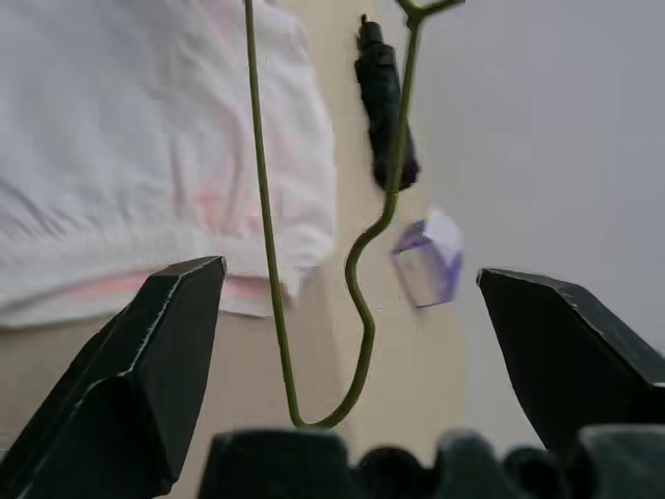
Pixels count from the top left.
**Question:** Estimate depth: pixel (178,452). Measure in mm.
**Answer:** ~69mm.

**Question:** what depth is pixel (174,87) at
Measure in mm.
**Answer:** ~298mm.

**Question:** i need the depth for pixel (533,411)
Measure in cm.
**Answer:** ~7.9cm.

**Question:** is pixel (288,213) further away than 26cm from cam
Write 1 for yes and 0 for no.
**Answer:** 1

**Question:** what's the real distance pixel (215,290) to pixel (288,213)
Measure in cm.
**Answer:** ~27.2cm.

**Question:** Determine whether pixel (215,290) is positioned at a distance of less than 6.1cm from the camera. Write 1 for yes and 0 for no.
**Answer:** 0

